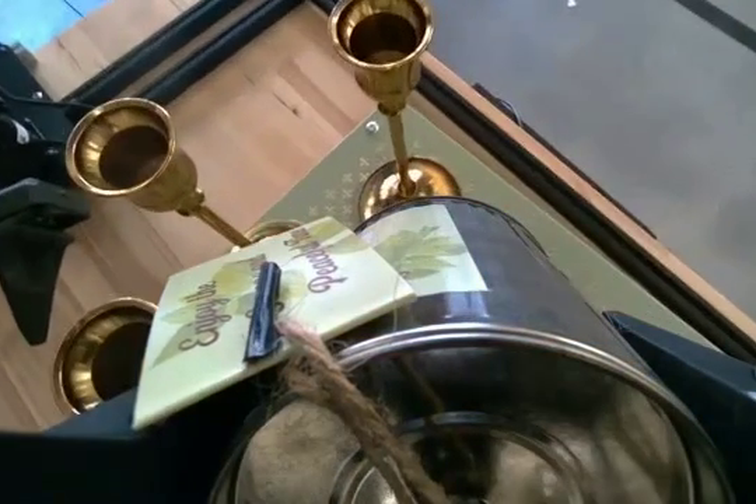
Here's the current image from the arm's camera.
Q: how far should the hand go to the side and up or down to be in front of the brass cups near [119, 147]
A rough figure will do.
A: Left 103 millimeters, then up 36 millimeters
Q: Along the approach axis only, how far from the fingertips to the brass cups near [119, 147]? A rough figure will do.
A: 50 millimeters
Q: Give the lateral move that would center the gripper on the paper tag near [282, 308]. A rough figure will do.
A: Left 31 millimeters
